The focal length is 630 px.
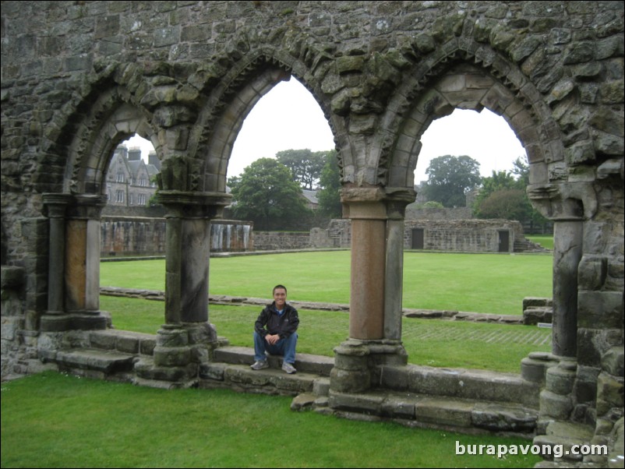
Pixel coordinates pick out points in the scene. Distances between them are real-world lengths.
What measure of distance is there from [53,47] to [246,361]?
4986mm

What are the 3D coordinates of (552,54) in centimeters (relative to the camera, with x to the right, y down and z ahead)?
(214, -160, 556)

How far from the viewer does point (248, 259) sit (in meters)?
28.2

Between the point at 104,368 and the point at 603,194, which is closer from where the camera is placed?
the point at 603,194

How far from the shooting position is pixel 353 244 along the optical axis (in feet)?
21.5

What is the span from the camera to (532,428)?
17.8 feet

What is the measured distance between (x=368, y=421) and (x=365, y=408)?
12 cm

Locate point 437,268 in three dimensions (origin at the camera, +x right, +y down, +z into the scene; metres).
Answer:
(4.61, 1.25, 23.06)

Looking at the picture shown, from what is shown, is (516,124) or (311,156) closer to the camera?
(516,124)

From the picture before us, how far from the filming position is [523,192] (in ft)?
168

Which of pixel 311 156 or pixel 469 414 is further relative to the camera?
pixel 311 156

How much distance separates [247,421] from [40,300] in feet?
13.4

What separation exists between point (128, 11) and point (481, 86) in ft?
14.9

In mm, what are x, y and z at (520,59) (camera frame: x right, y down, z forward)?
(1878, -1576, 5633)

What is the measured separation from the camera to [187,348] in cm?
729

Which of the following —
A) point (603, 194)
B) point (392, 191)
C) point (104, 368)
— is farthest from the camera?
point (104, 368)

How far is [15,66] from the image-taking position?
8.76 m

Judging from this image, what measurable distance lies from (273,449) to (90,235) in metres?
4.74

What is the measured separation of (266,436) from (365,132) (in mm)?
3098

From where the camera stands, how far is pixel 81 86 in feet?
26.7

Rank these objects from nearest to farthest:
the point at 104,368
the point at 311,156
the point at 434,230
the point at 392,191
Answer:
the point at 392,191, the point at 104,368, the point at 434,230, the point at 311,156

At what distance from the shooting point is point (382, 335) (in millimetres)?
6461

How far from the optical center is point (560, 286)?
5539 mm
